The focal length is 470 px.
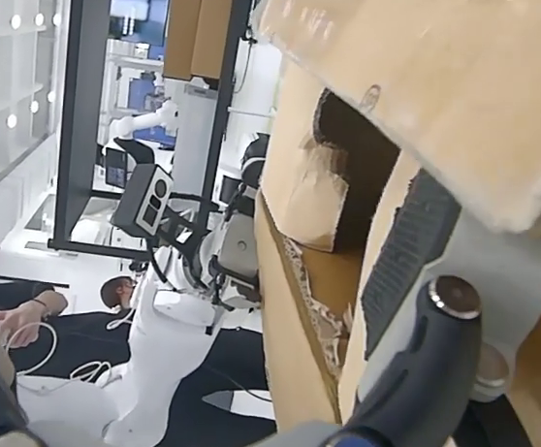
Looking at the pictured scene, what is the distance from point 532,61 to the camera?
0.090 meters

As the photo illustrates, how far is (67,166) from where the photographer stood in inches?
37.66

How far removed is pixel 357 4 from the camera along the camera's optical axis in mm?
170

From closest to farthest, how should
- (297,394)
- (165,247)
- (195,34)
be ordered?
(297,394) < (165,247) < (195,34)

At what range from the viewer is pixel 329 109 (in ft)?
0.890

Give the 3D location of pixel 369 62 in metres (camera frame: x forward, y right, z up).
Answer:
(0.145, 0.031, 0.048)

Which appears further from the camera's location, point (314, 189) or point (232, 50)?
point (232, 50)

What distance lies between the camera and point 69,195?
98.6 cm

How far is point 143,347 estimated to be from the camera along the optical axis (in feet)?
2.045

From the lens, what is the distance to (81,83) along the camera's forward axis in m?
0.941

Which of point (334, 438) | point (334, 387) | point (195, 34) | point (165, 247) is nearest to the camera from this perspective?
point (334, 438)

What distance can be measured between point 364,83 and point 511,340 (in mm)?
82

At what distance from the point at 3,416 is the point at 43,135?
6814 mm

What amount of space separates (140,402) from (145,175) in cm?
35.5

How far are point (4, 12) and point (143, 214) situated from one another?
602.8cm

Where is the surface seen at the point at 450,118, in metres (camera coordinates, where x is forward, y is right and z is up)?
(0.106, 0.039, 0.022)

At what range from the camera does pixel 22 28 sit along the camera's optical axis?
534.3 centimetres

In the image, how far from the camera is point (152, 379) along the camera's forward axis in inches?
25.26

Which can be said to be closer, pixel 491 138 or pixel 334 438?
pixel 334 438

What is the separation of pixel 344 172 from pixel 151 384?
0.472m

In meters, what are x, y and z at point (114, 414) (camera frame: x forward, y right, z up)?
(0.681, -0.213, -0.263)

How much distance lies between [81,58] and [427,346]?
992 mm
